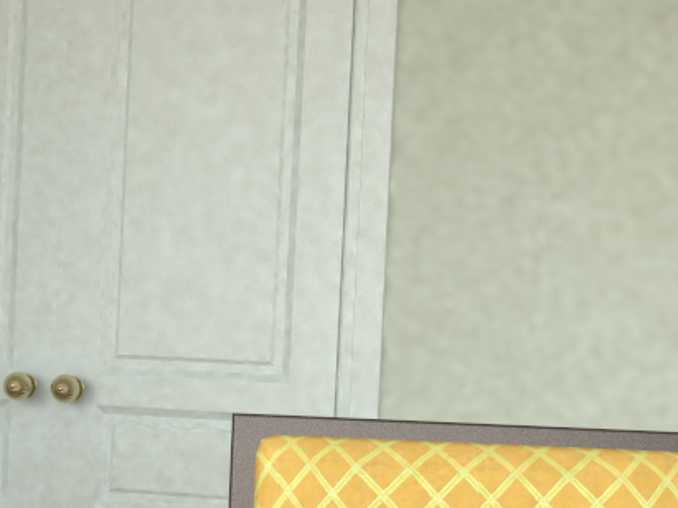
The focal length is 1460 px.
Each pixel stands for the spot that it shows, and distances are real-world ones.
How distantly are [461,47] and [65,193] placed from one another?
1.01 m

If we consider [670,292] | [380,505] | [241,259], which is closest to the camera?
[380,505]

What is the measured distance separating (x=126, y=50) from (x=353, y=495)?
6.51ft

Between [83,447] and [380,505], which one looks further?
[83,447]

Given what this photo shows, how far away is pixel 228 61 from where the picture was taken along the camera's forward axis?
3.52 metres

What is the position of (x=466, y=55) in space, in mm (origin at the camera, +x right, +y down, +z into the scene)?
(286, -448, 3397)

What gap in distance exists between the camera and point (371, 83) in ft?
11.2

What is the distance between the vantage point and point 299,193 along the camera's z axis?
3457 mm

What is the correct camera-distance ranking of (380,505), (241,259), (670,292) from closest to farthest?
(380,505), (670,292), (241,259)

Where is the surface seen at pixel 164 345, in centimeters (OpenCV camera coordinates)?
(-42, 22, 350)

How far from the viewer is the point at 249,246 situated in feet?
11.4

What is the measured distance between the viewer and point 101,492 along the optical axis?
351 centimetres

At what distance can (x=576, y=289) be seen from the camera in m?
3.31

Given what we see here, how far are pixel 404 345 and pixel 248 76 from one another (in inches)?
29.2

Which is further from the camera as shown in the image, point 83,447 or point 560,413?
point 83,447

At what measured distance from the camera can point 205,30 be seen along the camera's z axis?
3538 millimetres

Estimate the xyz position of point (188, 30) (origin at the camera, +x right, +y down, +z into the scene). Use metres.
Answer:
(-0.36, -0.53, 3.55)

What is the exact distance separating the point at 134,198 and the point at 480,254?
2.78 ft

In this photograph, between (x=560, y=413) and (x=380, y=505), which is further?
(x=560, y=413)

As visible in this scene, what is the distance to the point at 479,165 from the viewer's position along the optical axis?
3370 mm

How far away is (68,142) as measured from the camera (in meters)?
3.58

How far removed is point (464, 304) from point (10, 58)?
1.28 m

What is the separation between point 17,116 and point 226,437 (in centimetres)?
96
